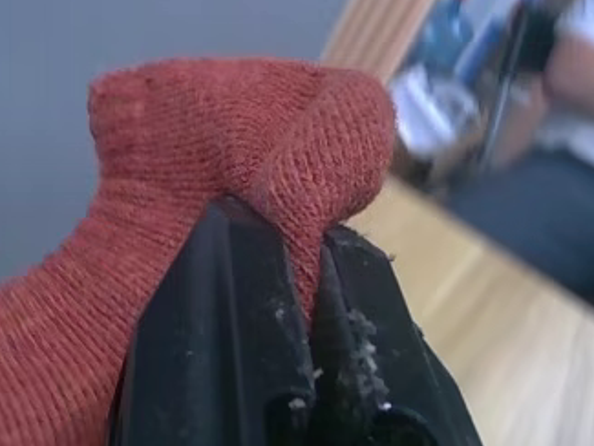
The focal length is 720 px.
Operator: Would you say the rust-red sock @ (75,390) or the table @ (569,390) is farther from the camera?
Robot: the table
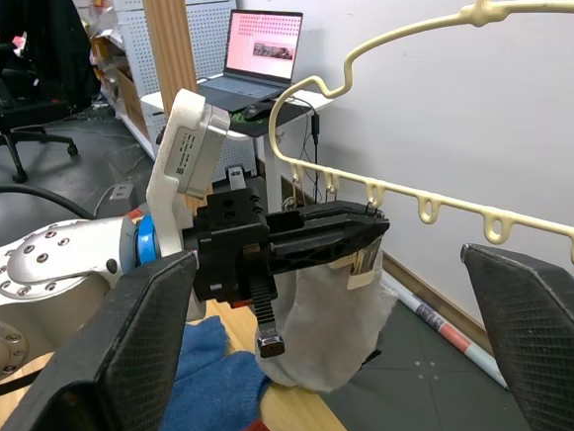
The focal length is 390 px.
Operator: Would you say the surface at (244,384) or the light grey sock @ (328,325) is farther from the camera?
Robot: the surface at (244,384)
